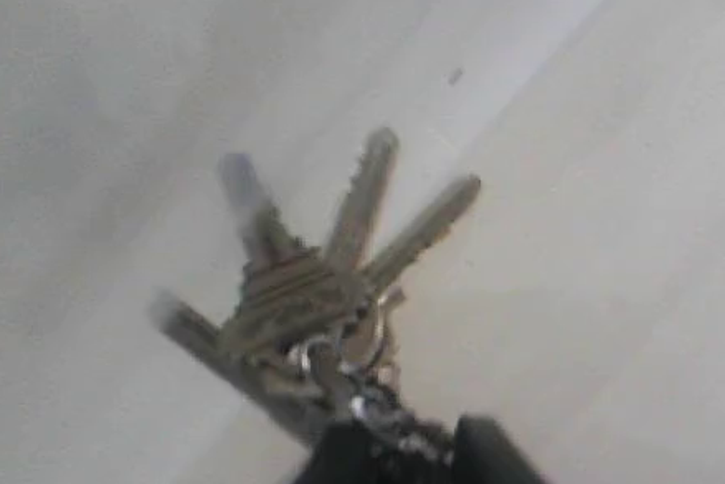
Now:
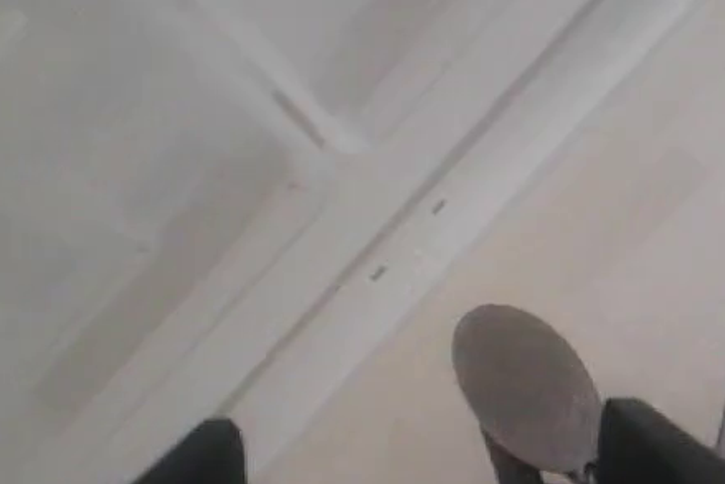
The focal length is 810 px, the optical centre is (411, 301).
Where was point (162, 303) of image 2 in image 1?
[149, 180]
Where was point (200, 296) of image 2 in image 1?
[193, 171]
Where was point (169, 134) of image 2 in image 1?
out of view
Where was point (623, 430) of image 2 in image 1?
on the gripper
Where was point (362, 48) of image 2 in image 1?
out of view
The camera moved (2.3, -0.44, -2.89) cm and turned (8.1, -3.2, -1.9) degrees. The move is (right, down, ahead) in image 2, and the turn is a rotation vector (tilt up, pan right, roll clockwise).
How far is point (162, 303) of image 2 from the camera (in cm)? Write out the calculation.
Same point in image 1: (149, 180)
Lens distortion: small
With the camera's turn undone = (149, 180) rotated by (-8.1, 3.2, 1.9) degrees = (203, 289)
Disparity in x = 203 − 162 = 41 px
Pixels from centre = 203 − 411 = -208 px
Depth = (focal length × move right − pixels from centre × move ahead) / disparity = (810 × 2.3 − (-208) × (-2.89)) / 41 = (1863 − 601.12) / 41 = 1261.88 / 41 = 30.8 cm
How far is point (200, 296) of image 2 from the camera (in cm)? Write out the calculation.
Same point in image 1: (193, 171)
Lens distortion: small
With the camera's turn undone = (193, 171) rotated by (-8.1, 3.2, 1.9) degrees = (246, 281)
Disparity in x = 246 − 200 = 46 px
Pixels from centre = 246 − 411 = -165 px
Depth = (focal length × move right − pixels from centre × move ahead) / disparity = (810 × 2.3 − (-165) × (-2.89)) / 46 = (1863 − 476.85) / 46 = 1386.15 / 46 = 30.1 cm
